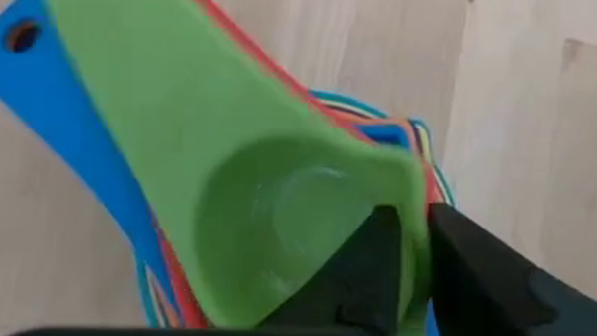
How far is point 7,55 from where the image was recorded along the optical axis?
13.2 cm

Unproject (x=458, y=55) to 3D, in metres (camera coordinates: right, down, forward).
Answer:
(0.066, -0.046, 0.201)

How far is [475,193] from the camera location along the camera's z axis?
19.4cm

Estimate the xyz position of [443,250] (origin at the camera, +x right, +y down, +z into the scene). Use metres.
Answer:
(0.025, 0.015, 0.087)

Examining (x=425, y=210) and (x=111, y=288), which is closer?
(x=425, y=210)

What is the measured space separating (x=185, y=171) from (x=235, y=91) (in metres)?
0.020

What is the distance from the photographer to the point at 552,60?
20.4 centimetres

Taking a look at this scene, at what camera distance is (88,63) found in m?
0.123

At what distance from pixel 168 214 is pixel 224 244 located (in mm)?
14

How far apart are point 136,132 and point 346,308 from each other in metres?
0.073

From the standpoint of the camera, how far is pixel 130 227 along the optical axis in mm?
120

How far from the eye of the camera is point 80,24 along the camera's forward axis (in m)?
0.125

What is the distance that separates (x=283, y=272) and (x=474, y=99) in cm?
12.5

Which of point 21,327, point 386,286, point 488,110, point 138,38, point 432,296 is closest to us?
point 386,286

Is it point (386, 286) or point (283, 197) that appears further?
point (283, 197)

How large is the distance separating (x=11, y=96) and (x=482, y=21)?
0.557 feet

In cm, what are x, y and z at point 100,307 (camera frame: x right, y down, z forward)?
(-6.5, 4.6, 18.0)

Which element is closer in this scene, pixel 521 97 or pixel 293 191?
pixel 293 191

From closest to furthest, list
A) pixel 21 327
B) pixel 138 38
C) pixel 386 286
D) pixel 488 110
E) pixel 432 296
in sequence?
pixel 386 286, pixel 432 296, pixel 138 38, pixel 21 327, pixel 488 110

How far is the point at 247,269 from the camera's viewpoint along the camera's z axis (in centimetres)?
11.4

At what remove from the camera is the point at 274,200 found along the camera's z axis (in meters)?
0.113

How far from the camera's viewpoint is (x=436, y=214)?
9.7 centimetres

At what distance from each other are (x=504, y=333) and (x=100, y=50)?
0.105m
